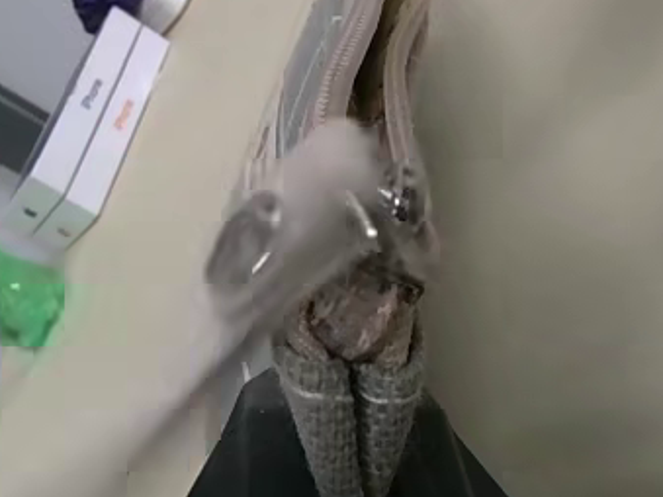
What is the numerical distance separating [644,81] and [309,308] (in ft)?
0.341

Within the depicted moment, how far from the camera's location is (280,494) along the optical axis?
6.4cm

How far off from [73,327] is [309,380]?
0.405m

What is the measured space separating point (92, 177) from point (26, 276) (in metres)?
0.086

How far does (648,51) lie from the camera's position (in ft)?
0.484

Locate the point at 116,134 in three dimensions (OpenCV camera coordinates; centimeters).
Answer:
(-15.0, -8.0, 53.9)

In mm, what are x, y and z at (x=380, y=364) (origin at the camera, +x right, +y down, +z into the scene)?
(4, 10, 64)

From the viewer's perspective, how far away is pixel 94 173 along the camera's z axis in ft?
1.709

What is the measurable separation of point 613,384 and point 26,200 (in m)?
0.477

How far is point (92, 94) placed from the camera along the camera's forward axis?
542mm

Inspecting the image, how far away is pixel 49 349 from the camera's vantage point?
459 millimetres

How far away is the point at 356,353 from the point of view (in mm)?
63

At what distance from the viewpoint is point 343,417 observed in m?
0.063

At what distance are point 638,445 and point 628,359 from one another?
0.54 inches

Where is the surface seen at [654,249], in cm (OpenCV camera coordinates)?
(4.9, 0.0, 12.4)

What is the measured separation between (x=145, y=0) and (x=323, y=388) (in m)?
0.601

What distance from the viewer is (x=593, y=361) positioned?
0.122m

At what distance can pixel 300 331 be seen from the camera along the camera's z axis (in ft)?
0.209
